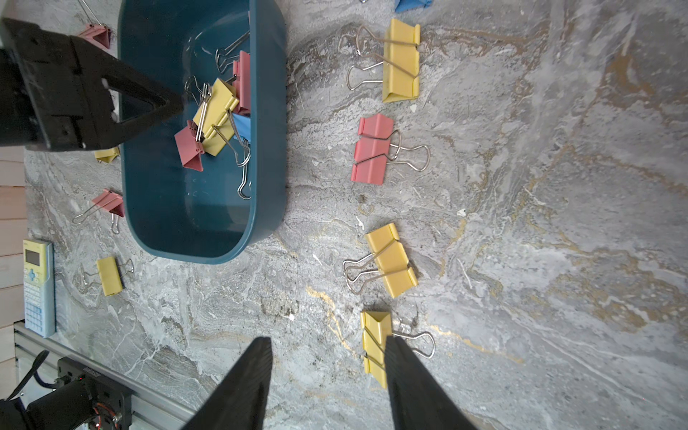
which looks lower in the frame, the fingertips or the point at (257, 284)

The fingertips

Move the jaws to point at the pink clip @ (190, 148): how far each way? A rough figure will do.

Left: 16 cm, up: 3 cm

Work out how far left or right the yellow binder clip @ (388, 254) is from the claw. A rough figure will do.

Right: 5 cm

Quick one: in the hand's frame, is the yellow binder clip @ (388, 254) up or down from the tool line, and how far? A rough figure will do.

Down: 3 cm

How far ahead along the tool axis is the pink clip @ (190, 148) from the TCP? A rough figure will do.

20 cm

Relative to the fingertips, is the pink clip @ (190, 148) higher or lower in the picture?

Higher

